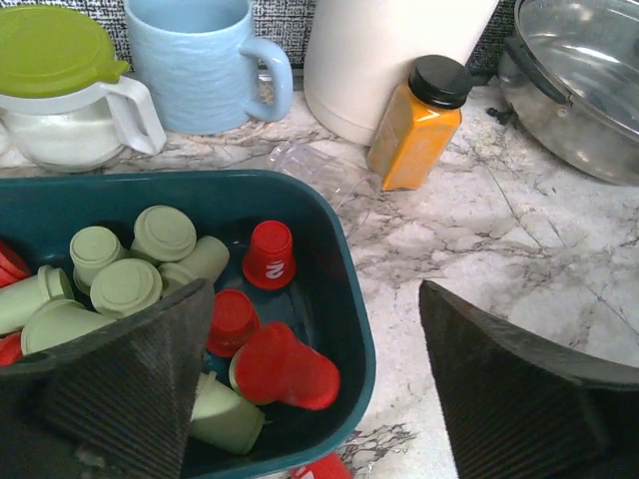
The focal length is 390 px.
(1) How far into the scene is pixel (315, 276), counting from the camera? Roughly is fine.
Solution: 26 cm.
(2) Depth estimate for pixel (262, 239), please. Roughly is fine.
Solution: 24 cm.
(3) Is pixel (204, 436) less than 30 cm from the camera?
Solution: Yes.
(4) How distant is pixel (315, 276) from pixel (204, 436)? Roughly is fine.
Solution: 11 cm.
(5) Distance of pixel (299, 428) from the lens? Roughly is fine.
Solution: 22 cm.
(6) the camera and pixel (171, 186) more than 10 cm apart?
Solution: Yes.
